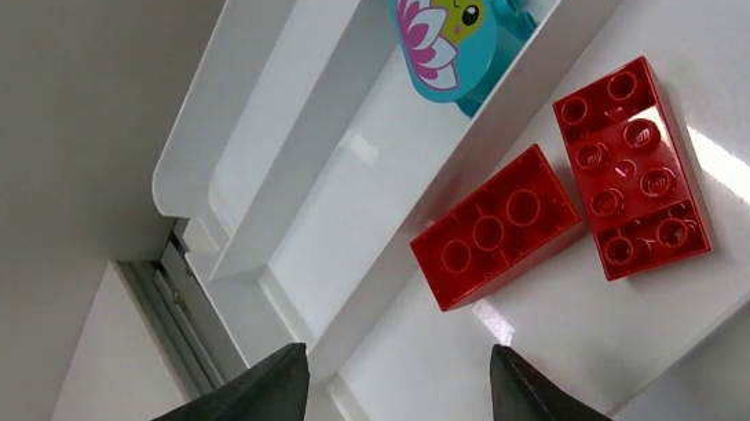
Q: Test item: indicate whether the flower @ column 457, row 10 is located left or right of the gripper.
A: Right.
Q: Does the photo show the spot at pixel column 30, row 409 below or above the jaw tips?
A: Below.
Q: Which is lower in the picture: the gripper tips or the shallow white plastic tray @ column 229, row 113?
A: The gripper tips.
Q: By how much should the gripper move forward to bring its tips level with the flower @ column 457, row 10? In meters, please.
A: 0.114 metres.
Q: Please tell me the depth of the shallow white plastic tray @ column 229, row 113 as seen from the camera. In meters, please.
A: 0.314 metres.
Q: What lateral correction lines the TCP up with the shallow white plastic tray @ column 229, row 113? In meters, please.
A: Left: 0.106 metres.
